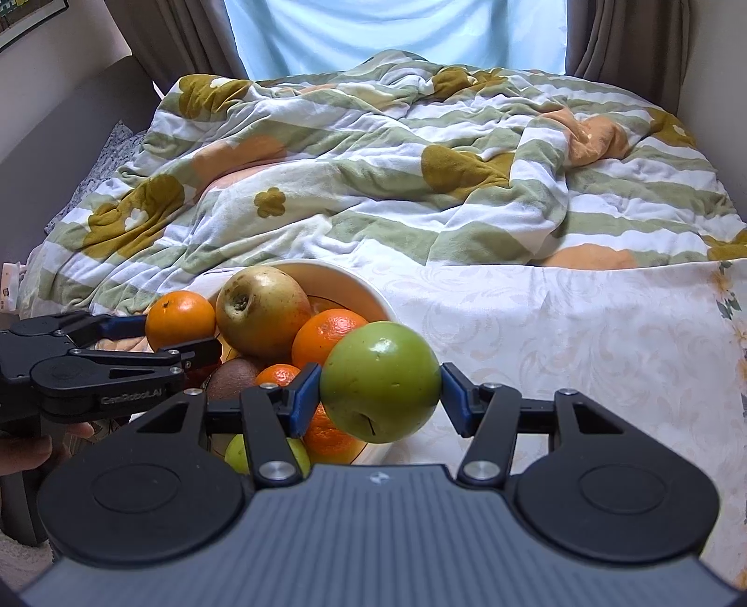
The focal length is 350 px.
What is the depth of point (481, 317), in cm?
25.4
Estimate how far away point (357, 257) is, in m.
0.528
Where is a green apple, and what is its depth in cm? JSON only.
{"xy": [379, 384], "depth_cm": 11.6}
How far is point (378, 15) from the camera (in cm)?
100.3
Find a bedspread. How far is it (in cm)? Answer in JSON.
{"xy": [447, 165], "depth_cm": 58.2}
